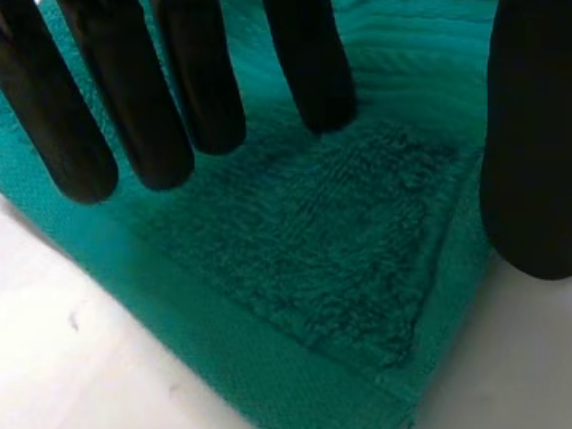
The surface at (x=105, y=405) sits 14.4 cm from the camera.
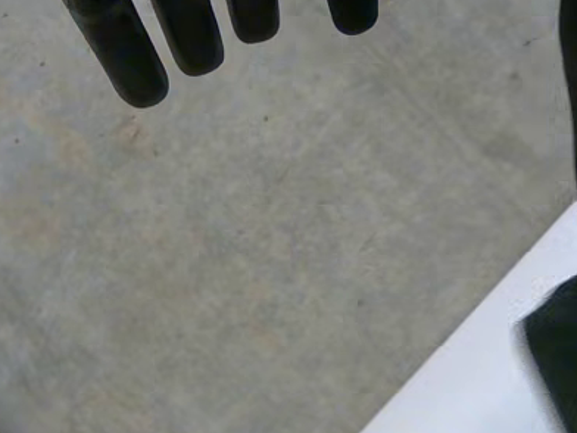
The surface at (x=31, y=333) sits 63.8 cm from the camera.
